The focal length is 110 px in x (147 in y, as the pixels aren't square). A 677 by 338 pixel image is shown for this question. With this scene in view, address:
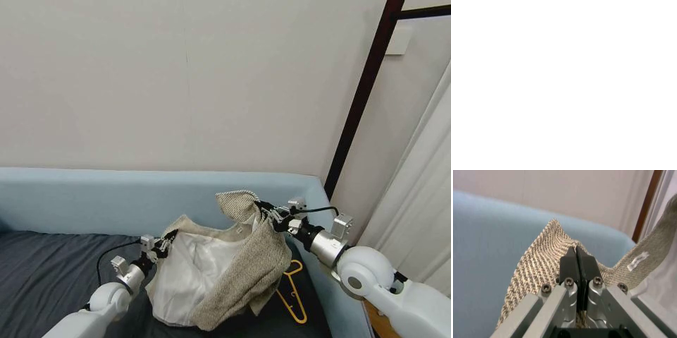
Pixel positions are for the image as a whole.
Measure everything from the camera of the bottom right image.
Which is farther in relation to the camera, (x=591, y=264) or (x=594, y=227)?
(x=594, y=227)

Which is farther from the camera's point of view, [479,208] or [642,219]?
[642,219]

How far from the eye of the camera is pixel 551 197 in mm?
543

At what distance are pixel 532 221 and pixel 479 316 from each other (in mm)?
290

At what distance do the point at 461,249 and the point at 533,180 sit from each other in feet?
1.059

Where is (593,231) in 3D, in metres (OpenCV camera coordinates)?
(0.154, -0.088, 0.587)

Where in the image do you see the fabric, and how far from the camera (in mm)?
(540,271), 136 mm

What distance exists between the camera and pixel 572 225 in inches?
20.62

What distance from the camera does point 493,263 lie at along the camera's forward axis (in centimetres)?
35.9

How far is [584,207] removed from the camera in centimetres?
64.9

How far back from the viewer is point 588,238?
1.812ft

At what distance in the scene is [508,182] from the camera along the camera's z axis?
0.443 meters

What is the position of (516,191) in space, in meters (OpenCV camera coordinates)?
(-0.194, -0.192, 0.465)

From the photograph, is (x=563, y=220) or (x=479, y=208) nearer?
(x=479, y=208)

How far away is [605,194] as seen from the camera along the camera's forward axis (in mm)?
703

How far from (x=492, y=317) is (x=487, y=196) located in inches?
12.92

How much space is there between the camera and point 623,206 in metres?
0.808

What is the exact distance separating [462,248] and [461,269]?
1.83 inches
